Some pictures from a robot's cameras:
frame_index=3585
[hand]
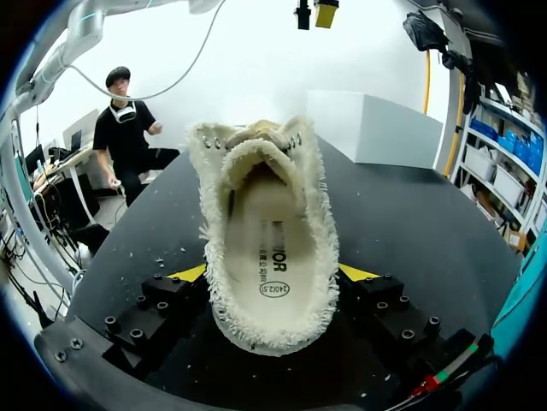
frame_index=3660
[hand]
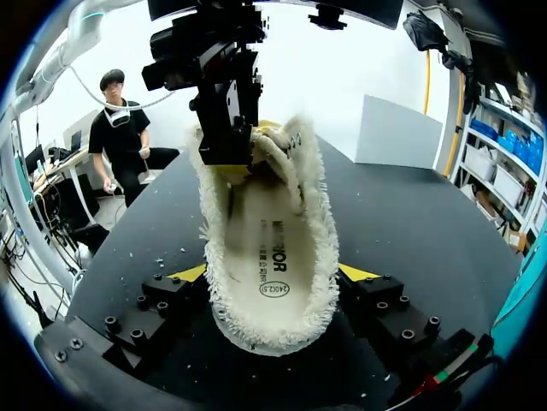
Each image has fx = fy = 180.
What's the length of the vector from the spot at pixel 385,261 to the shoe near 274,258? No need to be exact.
I get 10 cm.
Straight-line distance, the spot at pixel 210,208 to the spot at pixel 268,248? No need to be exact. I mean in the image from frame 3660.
Just about 5 cm.
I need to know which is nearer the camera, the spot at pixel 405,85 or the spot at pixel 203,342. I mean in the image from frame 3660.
The spot at pixel 203,342 is in front.
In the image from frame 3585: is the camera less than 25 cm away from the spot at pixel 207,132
Yes.
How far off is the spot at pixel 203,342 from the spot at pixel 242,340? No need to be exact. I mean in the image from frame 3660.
approx 4 cm
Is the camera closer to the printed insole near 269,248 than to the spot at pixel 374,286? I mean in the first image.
No.
